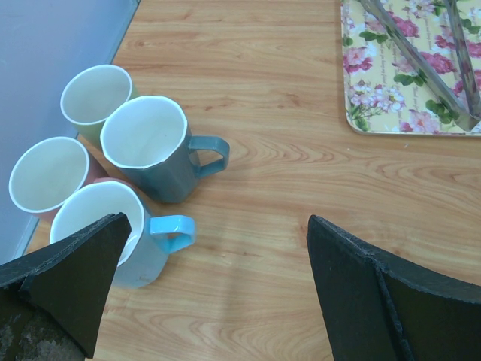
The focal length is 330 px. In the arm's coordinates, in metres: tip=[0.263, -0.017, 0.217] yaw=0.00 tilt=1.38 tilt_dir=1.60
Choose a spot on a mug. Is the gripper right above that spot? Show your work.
Mug: pixel (151, 147)
Where the gripper would land: (247, 295)
Error right in the picture ≈ -0.095 m
Error up in the picture ≈ 0.149 m
Picture right, in the arm's axes = (cos(yaw), sin(yaw)) = (cos(0.00), sin(0.00)) = (1.000, 0.000)
Picture up, in the arm's axes = (-sin(yaw), cos(yaw)) = (0.000, 1.000)
Move = error right · picture right + error up · picture up = -0.095 · (1.000, 0.000) + 0.149 · (0.000, 1.000) = (-0.095, 0.149) m
Goal = tip + move = (0.263, -0.017) + (-0.095, 0.149) = (0.168, 0.132) m
Distance to move = √((-0.095)² + 0.149²) = 0.177 m
Lined up (within 0.02 m)? 0.177 ≥ 0.02, so no
